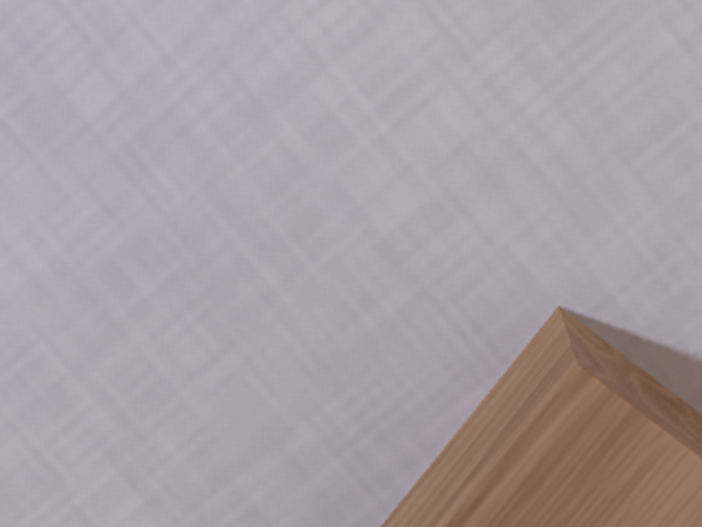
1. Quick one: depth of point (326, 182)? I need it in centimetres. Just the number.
18.3
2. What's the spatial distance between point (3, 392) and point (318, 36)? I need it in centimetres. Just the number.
7.5
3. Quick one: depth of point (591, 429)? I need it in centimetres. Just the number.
15.4
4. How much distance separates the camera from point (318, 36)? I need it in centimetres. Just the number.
17.9
